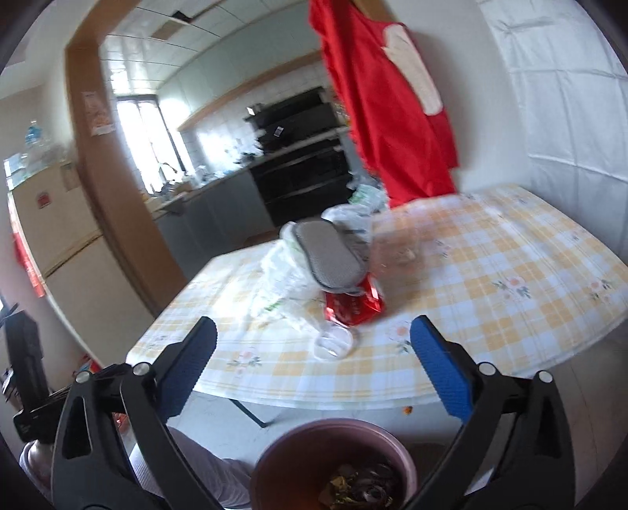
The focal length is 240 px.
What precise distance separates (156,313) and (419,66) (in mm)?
1701

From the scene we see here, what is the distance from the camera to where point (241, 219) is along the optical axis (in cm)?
243.9

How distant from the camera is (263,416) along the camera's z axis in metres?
0.761

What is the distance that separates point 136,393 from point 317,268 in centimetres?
34.6

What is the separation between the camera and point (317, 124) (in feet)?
7.382

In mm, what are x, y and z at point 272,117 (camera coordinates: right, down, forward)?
(-462, -1439, 2294)

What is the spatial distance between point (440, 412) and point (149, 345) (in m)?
0.892

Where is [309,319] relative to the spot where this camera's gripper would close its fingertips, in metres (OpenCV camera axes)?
(-0.010, 0.078, 0.269)

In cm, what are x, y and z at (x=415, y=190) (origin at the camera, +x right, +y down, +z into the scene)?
(31.2, -19.1, 68.9)

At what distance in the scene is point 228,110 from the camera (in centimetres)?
240.1

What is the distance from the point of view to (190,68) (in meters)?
1.870

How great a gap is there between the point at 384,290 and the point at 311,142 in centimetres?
184.2

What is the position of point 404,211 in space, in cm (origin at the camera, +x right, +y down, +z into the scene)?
(27.3, -12.3, 69.4)

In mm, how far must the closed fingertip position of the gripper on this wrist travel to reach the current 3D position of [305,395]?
231

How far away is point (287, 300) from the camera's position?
1.241 ft

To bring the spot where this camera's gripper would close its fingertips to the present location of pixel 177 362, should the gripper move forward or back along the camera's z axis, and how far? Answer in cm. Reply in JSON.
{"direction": "back", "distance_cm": 5.7}

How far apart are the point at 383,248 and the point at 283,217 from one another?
1911 mm

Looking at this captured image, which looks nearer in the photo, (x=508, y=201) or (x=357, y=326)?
(x=357, y=326)

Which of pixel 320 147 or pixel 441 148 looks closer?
pixel 441 148

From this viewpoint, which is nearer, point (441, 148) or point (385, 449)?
point (385, 449)

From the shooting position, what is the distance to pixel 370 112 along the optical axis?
0.595m

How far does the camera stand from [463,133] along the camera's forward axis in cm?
56.3

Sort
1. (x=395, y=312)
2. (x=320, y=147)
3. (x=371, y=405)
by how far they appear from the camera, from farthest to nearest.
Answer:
(x=320, y=147) → (x=395, y=312) → (x=371, y=405)

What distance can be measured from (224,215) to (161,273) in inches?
41.22

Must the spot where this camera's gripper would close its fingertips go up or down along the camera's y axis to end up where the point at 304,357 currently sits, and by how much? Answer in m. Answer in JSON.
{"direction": "down", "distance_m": 0.131}

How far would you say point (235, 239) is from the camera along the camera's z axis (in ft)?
7.539

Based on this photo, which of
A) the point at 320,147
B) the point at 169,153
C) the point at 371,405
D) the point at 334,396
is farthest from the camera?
the point at 169,153
